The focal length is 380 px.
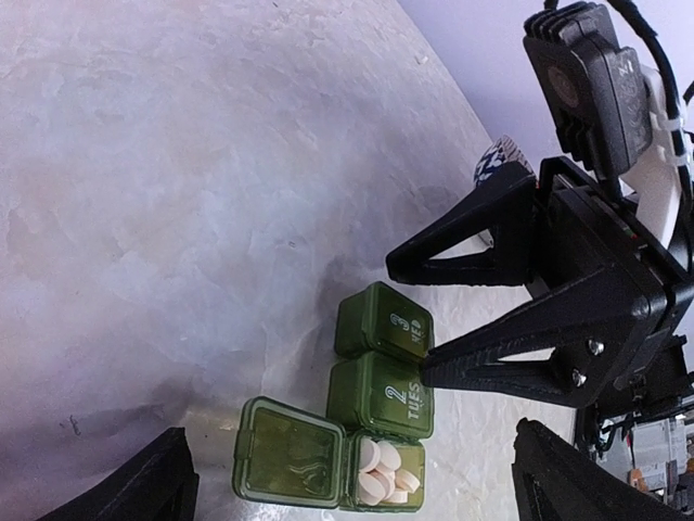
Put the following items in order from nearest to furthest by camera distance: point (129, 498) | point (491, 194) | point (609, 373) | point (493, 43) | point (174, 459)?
point (129, 498) < point (174, 459) < point (609, 373) < point (491, 194) < point (493, 43)

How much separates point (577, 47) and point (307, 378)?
141 millimetres

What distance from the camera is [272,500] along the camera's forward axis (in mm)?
86

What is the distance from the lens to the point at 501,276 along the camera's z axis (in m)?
0.181

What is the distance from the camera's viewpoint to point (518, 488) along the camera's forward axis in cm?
8.6

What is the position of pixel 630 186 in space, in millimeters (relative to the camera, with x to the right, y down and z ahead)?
(113, -30, 122)

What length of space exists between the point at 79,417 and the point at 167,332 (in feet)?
0.127

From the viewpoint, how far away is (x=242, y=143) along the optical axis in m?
0.161

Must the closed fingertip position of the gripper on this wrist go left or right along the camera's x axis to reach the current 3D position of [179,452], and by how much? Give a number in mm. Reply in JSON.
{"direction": "left", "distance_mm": 47}

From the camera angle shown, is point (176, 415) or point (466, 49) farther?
point (466, 49)

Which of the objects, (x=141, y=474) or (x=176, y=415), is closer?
(x=141, y=474)

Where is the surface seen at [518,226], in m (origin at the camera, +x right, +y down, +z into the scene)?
(0.079, -0.016, 0.165)

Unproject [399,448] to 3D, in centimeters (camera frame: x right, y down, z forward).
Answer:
(1.9, 6.8, 12.7)

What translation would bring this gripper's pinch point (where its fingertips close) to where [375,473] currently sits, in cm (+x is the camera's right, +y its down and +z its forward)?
(0.8, 2.1, 2.1)

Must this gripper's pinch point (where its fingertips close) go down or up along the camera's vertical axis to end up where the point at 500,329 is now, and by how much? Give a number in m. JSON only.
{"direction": "up", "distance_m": 0.028}

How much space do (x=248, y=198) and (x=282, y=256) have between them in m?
0.028

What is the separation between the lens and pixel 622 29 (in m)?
0.380

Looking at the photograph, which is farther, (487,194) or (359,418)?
(487,194)

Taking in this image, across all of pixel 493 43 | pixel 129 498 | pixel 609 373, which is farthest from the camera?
pixel 493 43

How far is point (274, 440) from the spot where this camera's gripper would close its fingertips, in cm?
2.1

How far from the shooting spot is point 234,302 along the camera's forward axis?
0.427 ft

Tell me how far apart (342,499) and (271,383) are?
0.154 feet

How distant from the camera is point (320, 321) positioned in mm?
155

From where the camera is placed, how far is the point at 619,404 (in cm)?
37.0

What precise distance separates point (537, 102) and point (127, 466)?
0.619m

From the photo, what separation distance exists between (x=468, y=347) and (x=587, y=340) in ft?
0.134

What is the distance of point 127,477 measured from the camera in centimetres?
6.5
